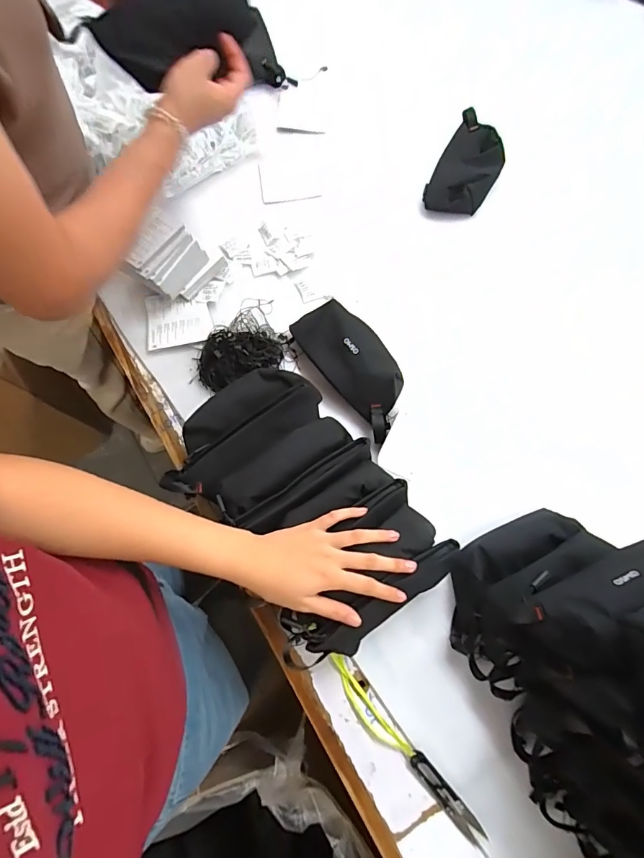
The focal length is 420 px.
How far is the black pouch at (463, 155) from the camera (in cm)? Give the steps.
Endpoints: (475, 110), (425, 209)
True size ~ 18.6 cm
Size in pixels = sqrt((475 - 425)**2 + (209 - 110)**2) = 111 px
Distance = focal length * true size / size in pixels = 420 * 18.6 / 111 = 70.4 cm
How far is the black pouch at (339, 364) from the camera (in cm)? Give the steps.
Endpoints: (292, 324), (385, 440)
True size ~ 20.7 cm
Size in pixels = sqrt((385 - 292)**2 + (440 - 324)**2) = 149 px
Distance = focal length * true size / size in pixels = 420 * 20.7 / 149 = 58.3 cm
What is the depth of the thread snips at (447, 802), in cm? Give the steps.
Endpoints: (409, 757), (485, 852)
True size ~ 13.2 cm
Size in pixels = sqrt((485 - 409)**2 + (852 - 757)**2) = 122 px
Distance = focal length * true size / size in pixels = 420 * 13.2 / 122 = 45.4 cm
